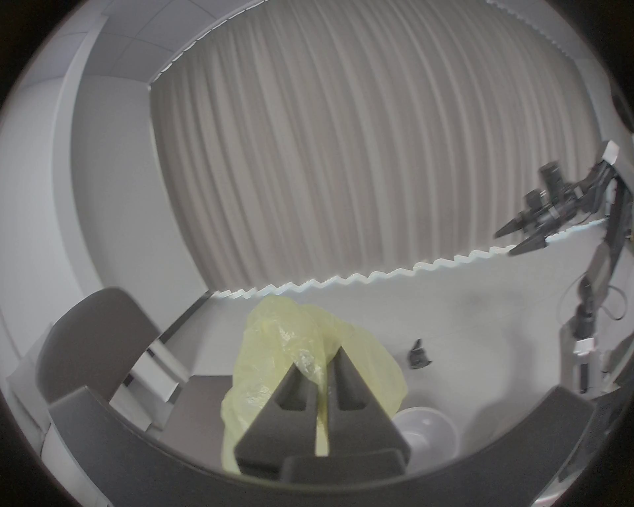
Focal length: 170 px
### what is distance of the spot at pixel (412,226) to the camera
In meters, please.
1.22

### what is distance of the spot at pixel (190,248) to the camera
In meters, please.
1.68

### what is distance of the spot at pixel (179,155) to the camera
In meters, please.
1.27

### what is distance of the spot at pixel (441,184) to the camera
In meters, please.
1.05

